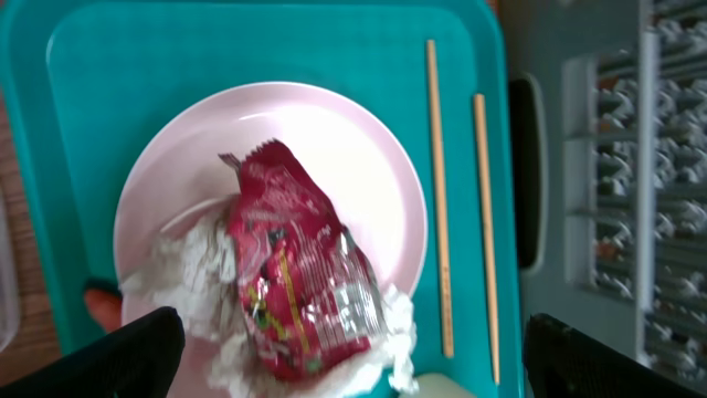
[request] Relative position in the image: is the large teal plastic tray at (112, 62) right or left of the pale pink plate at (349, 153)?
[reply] left
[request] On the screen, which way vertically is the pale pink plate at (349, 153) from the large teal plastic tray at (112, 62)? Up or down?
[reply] down
